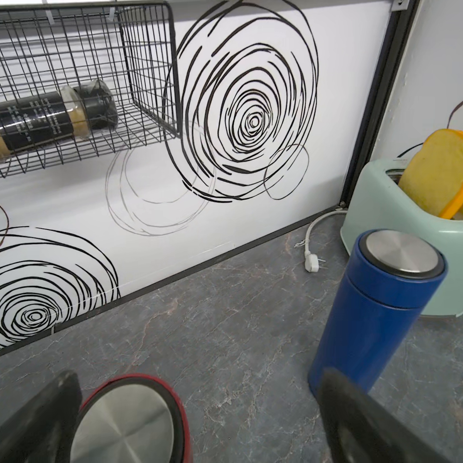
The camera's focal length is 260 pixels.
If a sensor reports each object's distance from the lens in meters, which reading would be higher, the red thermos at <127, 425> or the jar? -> The jar.
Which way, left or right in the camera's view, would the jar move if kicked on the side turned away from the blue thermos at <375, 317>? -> Right.
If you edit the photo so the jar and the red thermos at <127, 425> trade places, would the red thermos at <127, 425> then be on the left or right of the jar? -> Left.
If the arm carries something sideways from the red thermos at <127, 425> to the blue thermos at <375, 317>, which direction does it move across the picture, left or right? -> Right.
